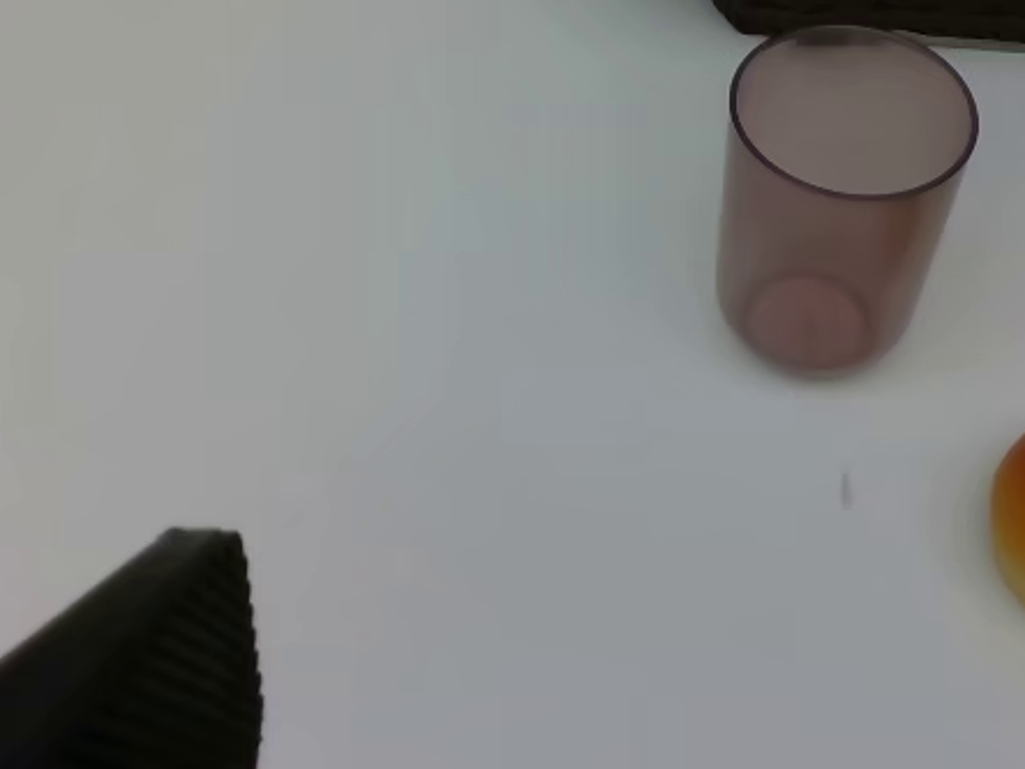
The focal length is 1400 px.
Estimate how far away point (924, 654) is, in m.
0.400
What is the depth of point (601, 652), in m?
0.395
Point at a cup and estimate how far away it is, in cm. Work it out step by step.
Position in the image: (850, 144)
Edge pixels: (835, 373), (859, 27)
Size in the image = √((859 - 835)² + (373 - 27)²) = 347 px
Real size ≈ 10.9 cm
Depth = focal length × real size / size in the image = 1400 × 10.9 / 347 = 44.0 cm
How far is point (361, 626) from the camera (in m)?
0.397
